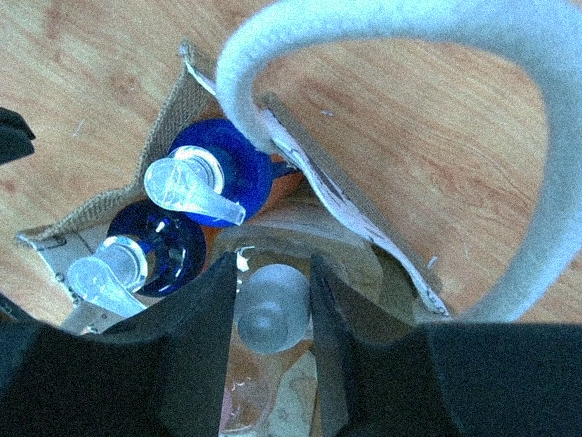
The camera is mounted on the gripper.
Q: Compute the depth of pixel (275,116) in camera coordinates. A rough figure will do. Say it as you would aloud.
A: thirty centimetres
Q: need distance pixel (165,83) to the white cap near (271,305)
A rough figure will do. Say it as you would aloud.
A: twenty-six centimetres
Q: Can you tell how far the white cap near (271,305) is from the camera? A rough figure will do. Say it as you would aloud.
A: twelve centimetres
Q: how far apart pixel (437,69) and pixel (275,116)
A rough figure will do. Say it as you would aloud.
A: thirteen centimetres
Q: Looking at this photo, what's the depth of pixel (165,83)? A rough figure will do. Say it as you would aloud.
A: thirty-one centimetres
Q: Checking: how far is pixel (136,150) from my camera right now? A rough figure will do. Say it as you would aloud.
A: thirty-three centimetres
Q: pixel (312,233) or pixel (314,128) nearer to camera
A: pixel (312,233)
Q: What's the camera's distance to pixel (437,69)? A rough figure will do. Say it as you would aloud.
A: twenty-seven centimetres
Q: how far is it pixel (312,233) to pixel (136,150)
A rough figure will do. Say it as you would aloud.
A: twenty-three centimetres
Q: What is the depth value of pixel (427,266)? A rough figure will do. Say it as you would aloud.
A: thirty centimetres
